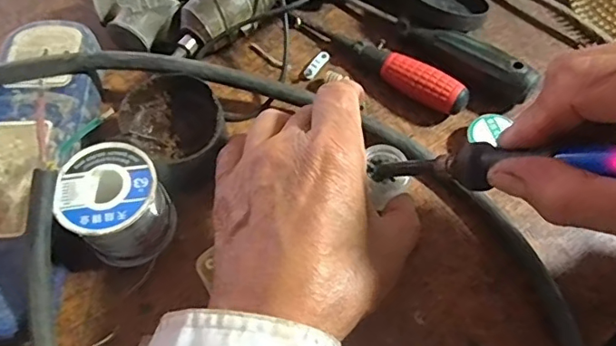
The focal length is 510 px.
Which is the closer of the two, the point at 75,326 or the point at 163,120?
the point at 75,326

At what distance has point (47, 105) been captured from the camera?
1.011ft

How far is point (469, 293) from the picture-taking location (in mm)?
282

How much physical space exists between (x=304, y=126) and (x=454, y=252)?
0.12m

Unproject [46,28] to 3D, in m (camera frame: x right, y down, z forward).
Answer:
(-0.172, -0.095, 0.338)

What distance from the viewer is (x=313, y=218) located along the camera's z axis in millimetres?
217

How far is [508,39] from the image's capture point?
1.202 feet

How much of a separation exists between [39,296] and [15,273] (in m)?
0.03

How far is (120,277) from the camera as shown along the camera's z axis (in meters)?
0.29

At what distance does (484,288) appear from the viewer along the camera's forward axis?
0.927 feet

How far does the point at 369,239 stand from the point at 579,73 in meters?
0.11

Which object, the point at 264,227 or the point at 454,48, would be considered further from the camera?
the point at 454,48

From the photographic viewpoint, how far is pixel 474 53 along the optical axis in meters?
0.33

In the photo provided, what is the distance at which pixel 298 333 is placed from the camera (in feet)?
0.65

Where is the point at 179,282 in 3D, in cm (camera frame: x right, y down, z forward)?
(-7.2, 6.1, 28.6)

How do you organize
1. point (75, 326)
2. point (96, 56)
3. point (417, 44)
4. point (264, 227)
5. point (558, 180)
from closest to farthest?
point (558, 180)
point (264, 227)
point (75, 326)
point (96, 56)
point (417, 44)

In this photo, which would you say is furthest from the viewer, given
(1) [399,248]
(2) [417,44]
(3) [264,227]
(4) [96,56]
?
(2) [417,44]

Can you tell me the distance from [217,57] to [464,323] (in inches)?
9.35

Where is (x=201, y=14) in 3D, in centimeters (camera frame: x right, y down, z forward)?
(-6.9, -10.3, 33.3)

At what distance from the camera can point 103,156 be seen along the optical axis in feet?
0.89

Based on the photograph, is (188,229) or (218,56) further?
(218,56)

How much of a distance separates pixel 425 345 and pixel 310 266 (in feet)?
0.32

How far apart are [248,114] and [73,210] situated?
5.07 inches
